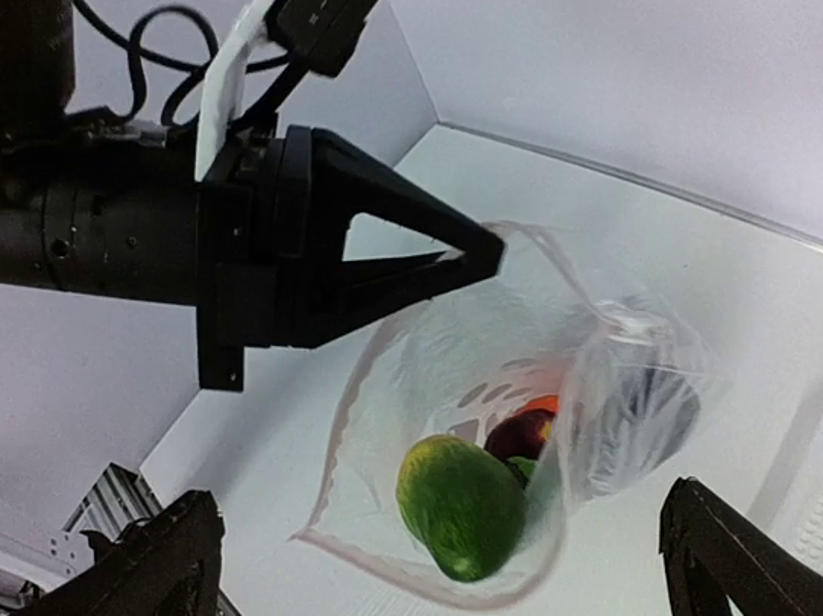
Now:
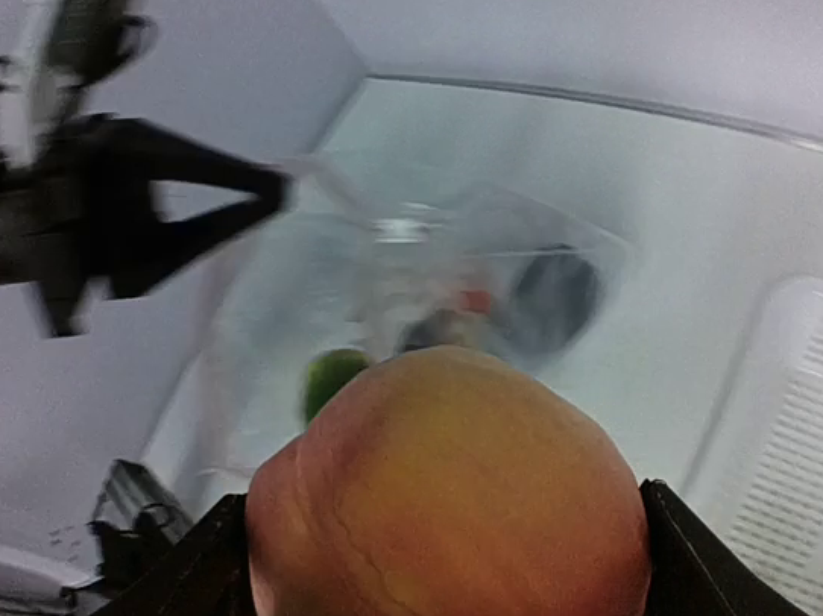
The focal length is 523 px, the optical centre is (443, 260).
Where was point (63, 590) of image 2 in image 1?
[25, 585]
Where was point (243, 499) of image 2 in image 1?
on the gripper
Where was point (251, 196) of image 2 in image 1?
[458, 254]
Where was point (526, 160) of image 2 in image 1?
[597, 239]
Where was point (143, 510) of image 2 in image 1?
[134, 522]
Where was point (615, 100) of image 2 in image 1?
[688, 195]
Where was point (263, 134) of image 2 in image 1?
hidden
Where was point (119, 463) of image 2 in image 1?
[112, 468]
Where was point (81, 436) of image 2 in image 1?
[81, 433]
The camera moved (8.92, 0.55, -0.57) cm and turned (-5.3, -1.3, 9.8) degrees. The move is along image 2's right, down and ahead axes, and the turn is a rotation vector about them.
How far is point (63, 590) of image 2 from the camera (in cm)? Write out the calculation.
Same point in image 1: (25, 585)
Lens distortion: too large to triangulate
Estimated depth ≈ 57.2 cm
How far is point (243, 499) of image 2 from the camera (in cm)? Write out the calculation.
Same point in image 1: it moves with the camera, so can't triangulate
Estimated depth ≈ 9.2 cm
